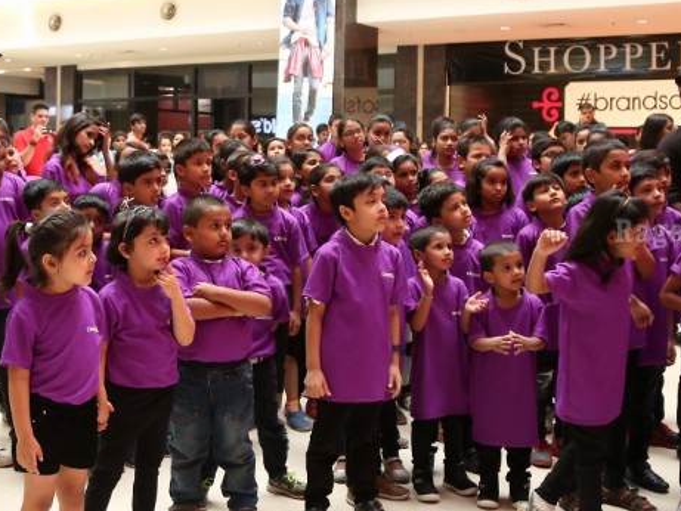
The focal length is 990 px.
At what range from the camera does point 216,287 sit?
3546 mm

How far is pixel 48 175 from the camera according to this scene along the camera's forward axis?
4999 mm

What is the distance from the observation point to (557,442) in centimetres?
488

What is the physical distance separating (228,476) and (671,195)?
2700 mm

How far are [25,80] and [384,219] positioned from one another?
19366 mm

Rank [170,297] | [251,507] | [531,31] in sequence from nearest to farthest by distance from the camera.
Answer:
[170,297], [251,507], [531,31]

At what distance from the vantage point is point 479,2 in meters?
12.6

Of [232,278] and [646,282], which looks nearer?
[232,278]

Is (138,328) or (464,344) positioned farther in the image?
(464,344)

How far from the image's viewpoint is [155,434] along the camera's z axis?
3.39 metres

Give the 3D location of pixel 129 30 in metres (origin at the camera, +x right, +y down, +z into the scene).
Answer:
(-3.44, -3.68, 15.69)

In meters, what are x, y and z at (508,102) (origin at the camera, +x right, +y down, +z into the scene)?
(2.50, -2.30, 14.99)

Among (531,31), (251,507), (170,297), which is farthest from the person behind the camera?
(531,31)

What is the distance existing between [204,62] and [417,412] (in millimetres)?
14589

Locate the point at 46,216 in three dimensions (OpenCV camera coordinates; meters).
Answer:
(-0.90, -0.12, 2.94)

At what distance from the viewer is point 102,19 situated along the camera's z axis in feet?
52.1

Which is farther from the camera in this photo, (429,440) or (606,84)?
(606,84)

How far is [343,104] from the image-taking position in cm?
1309

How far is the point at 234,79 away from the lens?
1770 cm

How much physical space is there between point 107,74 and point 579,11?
1012 cm

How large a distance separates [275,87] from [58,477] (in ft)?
48.9

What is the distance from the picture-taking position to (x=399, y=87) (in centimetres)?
1540

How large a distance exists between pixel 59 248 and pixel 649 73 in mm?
12490
